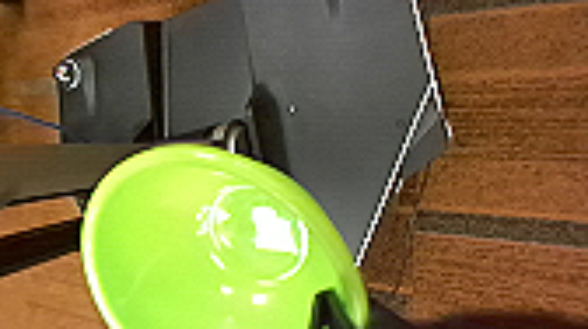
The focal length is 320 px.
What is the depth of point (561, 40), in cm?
57.8
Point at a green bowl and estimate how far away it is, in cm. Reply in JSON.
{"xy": [218, 236], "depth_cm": 16.3}
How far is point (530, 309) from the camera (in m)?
0.585
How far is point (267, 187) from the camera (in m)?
0.120
